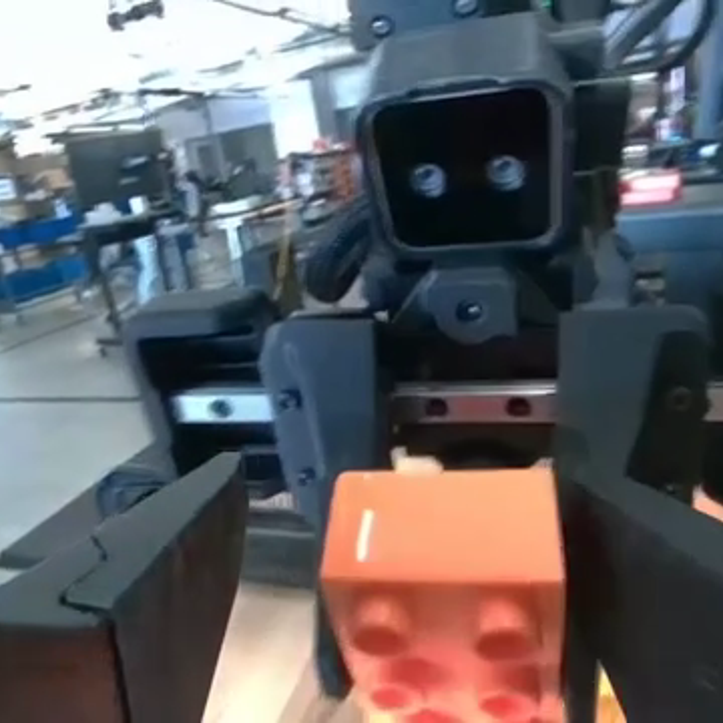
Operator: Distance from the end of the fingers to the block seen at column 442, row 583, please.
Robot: about 0.027 meters
